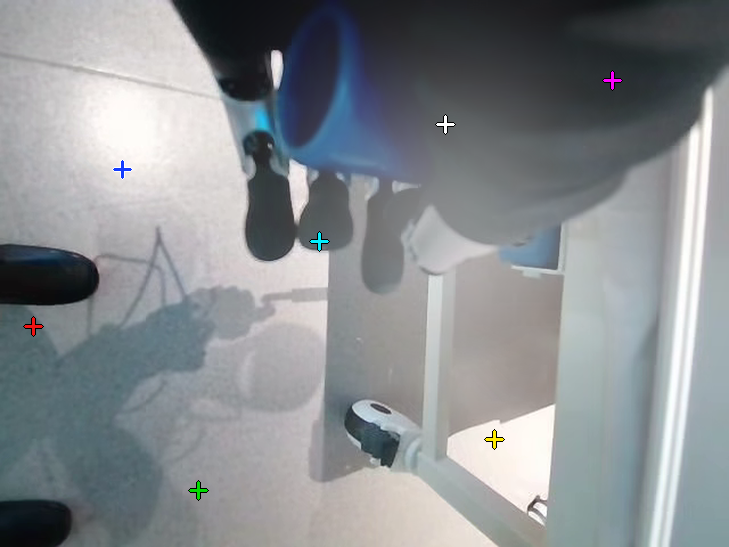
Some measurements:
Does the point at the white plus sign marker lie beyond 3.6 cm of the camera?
Yes
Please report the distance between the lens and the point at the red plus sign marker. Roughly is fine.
The depth is 44 cm.
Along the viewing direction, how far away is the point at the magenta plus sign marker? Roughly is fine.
The depth is 5 cm.
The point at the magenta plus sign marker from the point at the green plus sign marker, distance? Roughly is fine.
It comes to 68 cm.
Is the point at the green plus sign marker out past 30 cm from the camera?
Yes
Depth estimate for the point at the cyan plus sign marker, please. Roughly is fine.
13 cm or so.
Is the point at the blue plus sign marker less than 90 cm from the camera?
Yes
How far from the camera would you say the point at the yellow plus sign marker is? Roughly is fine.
97 cm or so.
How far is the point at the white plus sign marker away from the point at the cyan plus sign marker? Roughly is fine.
Looks like 8 cm.
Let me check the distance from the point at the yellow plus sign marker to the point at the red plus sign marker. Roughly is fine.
The distance is about 99 cm.
